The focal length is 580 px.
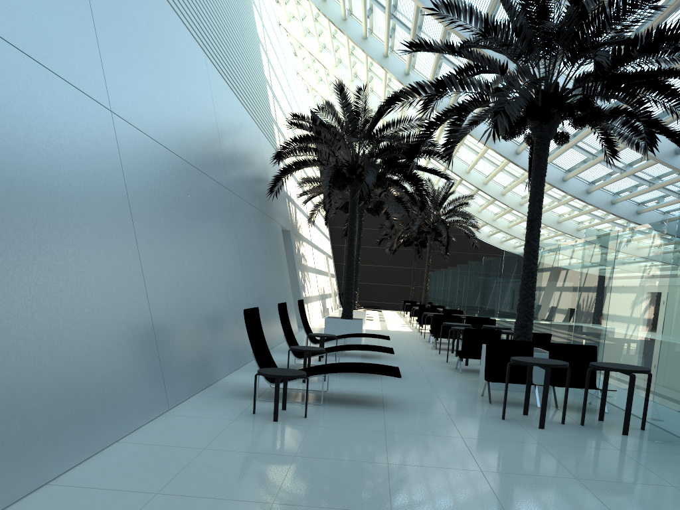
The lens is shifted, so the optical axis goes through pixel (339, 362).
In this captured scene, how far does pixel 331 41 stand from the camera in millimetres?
23525

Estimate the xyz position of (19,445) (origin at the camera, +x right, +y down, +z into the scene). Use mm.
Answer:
(-2143, 556, 3873)

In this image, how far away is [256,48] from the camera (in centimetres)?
1778

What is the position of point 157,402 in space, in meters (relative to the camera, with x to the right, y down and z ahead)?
(-1.97, 0.42, 6.25)

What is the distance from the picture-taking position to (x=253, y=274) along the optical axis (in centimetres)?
1229

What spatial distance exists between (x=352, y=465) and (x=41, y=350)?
2608 millimetres

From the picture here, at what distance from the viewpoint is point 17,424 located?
12.7 feet

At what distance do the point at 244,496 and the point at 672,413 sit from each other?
5038 millimetres

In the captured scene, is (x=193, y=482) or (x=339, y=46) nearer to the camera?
(x=193, y=482)

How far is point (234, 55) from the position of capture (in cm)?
1381

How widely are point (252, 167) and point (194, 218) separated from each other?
6.05m

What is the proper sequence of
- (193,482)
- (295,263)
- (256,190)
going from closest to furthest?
1. (193,482)
2. (256,190)
3. (295,263)

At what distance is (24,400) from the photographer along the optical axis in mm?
3998

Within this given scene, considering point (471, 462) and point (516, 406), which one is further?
point (516, 406)

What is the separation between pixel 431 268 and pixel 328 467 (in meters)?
36.0

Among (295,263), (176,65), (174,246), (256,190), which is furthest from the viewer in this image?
(295,263)

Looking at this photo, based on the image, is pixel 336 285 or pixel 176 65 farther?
pixel 336 285

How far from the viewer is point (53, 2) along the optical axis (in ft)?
17.2

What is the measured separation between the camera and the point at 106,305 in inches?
213

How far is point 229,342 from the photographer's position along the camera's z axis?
31.4ft

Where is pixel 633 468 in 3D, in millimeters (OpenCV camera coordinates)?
(2757, 995, 5445)

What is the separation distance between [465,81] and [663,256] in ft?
13.9

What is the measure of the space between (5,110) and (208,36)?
8.47 meters
